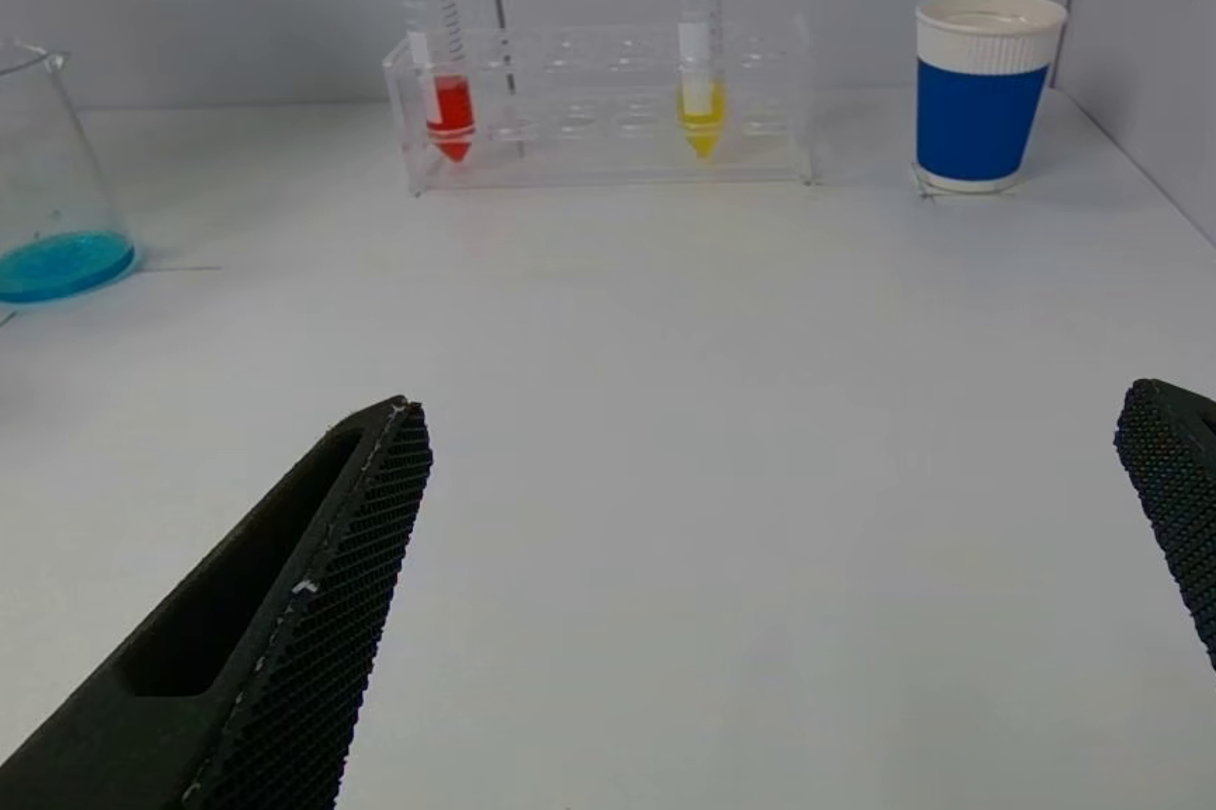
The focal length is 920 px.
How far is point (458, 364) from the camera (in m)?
0.39
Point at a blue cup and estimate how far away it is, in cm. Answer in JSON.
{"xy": [986, 34], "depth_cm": 45.3}
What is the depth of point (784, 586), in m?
0.28
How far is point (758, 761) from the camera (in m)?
0.24
